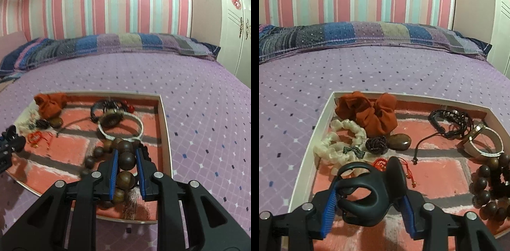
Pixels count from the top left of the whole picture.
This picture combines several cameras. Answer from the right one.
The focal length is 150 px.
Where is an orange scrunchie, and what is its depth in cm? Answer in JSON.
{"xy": [367, 113], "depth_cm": 19.8}
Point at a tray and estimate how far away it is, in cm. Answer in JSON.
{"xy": [309, 147], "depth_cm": 16.1}
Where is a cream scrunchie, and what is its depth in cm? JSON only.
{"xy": [340, 143], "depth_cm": 18.1}
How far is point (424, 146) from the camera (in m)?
0.207
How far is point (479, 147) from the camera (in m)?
0.206
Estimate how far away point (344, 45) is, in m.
0.667
